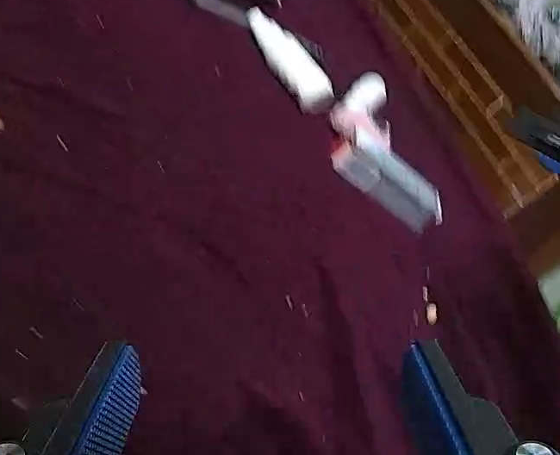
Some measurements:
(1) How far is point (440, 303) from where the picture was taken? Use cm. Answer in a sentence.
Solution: Point (440, 303) sits about 37 centimeters away.
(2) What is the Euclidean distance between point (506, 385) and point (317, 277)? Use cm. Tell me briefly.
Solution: Straight line: 19 centimeters.
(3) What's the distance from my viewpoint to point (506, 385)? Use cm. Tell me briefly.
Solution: Somewhere near 37 centimeters.
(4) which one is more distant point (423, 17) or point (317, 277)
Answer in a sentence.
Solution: Point (423, 17) is further.
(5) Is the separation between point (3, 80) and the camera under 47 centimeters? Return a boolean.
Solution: true
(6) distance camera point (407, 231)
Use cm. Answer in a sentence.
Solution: The camera is 40 centimeters from point (407, 231).
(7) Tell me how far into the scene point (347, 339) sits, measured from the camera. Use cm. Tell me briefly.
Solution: Looks like 29 centimeters.
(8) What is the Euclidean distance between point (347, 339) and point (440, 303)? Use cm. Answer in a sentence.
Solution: That's roughly 11 centimeters.
